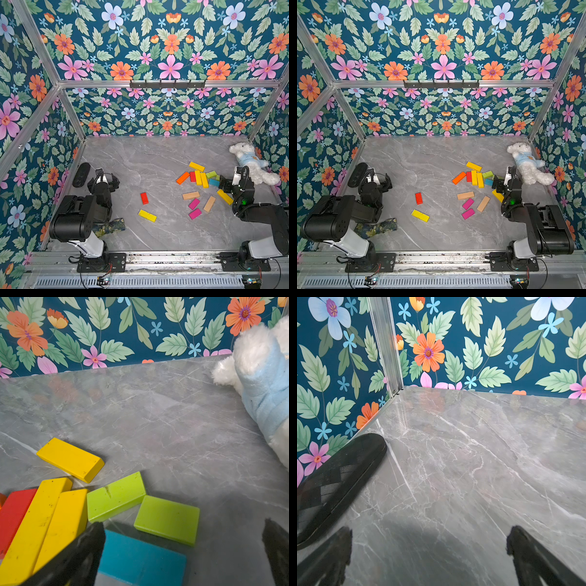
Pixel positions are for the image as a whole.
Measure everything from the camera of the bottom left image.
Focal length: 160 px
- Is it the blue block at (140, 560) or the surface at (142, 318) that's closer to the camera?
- the blue block at (140, 560)
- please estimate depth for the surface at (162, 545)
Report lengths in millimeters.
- 161 millimeters
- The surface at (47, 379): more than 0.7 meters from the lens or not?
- no
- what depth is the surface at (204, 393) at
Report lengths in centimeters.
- 29.7 centimeters
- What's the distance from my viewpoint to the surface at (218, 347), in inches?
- 13.7 inches
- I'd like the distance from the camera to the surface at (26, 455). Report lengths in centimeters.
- 28.1 centimeters
